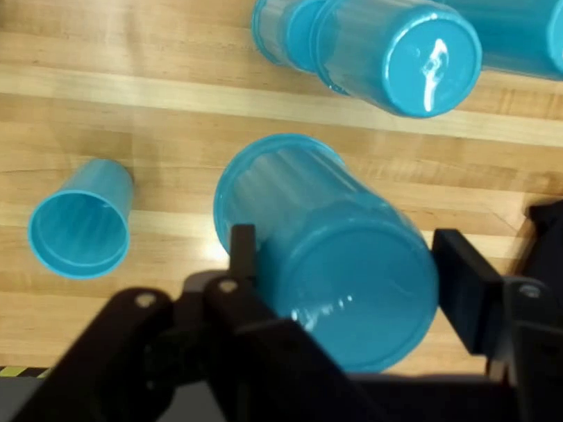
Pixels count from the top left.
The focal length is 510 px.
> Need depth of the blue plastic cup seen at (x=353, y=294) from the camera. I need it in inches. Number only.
5.9
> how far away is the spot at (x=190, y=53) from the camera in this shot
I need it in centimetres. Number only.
44.9
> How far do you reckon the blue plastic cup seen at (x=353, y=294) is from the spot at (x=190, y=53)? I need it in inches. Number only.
14.1
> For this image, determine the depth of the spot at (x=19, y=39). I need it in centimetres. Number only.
42.8
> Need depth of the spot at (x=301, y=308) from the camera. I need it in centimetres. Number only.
14.8
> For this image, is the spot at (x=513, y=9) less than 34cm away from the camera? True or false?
true
